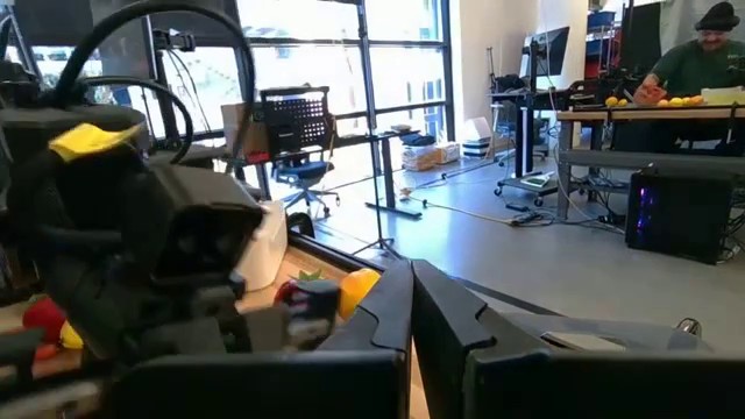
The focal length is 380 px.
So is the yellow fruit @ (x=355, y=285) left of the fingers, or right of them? left
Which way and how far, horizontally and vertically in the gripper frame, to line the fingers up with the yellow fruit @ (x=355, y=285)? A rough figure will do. left: 4 centimetres / down: 17 centimetres
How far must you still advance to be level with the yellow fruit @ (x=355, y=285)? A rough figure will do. 27 centimetres
